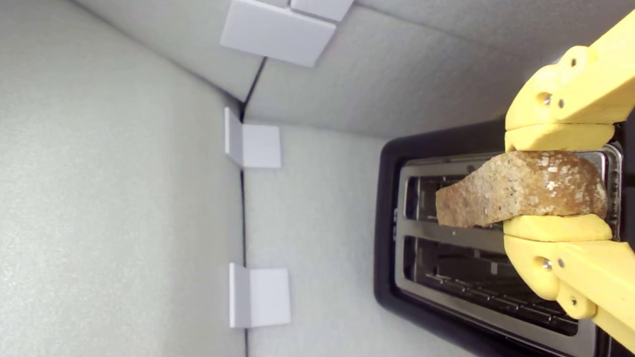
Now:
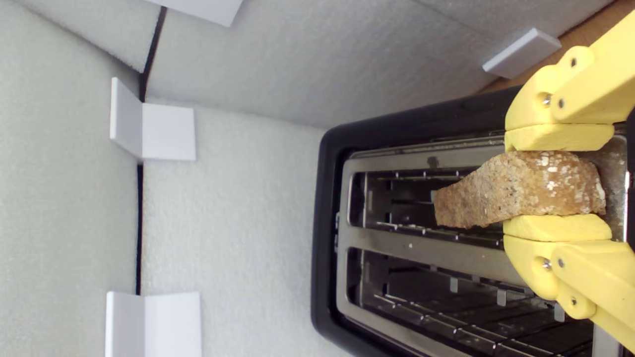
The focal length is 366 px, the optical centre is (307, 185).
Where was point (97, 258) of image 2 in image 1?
[222, 238]
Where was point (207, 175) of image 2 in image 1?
[290, 179]
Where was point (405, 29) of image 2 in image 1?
[453, 58]
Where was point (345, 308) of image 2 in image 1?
[401, 283]
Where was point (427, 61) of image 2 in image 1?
[474, 81]
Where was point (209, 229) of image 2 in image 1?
[292, 221]
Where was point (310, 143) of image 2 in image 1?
[372, 151]
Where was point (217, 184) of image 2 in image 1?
[297, 186]
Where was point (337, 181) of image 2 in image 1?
[395, 183]
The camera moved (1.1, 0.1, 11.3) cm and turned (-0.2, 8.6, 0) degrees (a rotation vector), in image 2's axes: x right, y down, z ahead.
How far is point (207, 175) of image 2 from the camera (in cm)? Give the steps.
Match in image 1: (290, 179)
Lens distortion: small
Corrected for the turn = (290, 179) rotated by (0.2, -8.6, 0) degrees = (234, 178)
Shift in x = 234 − 207 = 27 px
Pixels from centre = 234 − 307 = -73 px
Depth = (focal length × move right − pixels from centre × move ahead) ÷ shift = (366 × 1.1 − (-73) × 11.3) ÷ 27 = (402.6 − (-824.9)) ÷ 27 = 1227.5 ÷ 27 = 45.5 cm
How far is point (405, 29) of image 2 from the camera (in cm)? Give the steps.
Match in image 1: (453, 58)
Lens distortion: small
Corrected for the turn = (453, 58) rotated by (0.2, -8.6, 0) degrees = (393, 62)
Shift in y = 62 − 29 = 33 px
Pixels from centre = 62 − 185 = -123 px
Depth = (focal length × move down − pixels from centre × move ahead) ÷ shift = (366 × 0.1 − (-123) × 11.3) ÷ 33 = (36.6 − (-1389.9)) ÷ 33 = 1426.5 ÷ 33 = 43.2 cm
